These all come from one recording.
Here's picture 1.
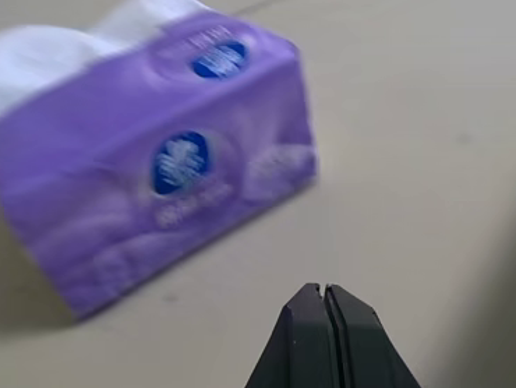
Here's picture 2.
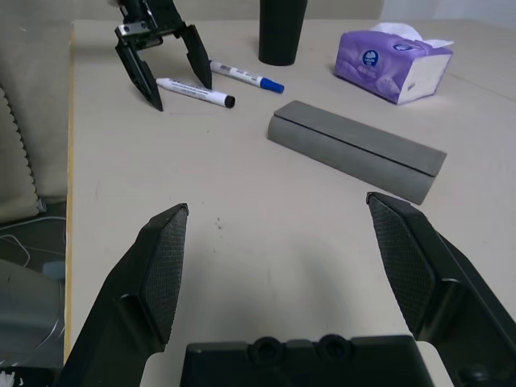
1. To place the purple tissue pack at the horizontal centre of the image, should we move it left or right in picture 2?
left
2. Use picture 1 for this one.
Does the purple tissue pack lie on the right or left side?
left
